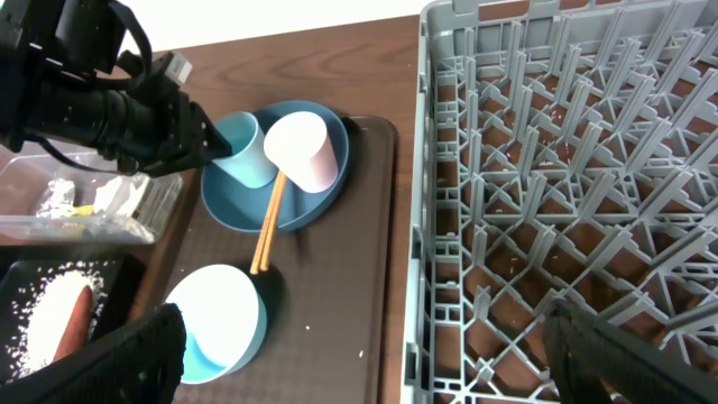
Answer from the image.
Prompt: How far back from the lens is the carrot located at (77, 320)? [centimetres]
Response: The camera is separated from the carrot located at (77, 320) by 45 centimetres.

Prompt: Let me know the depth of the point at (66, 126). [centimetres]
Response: The distance from the camera to the point at (66, 126) is 30 centimetres.

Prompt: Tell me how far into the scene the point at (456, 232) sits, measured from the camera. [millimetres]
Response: Relative to the camera, the point at (456, 232) sits at a depth of 402 millimetres.

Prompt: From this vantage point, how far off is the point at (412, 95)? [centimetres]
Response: Measured from the camera, the point at (412, 95) is 53 centimetres away.

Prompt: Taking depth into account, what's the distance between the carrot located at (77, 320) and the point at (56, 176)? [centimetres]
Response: In the real scene, the carrot located at (77, 320) and the point at (56, 176) are separated by 30 centimetres, point to point.

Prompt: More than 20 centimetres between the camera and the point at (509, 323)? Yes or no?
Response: yes

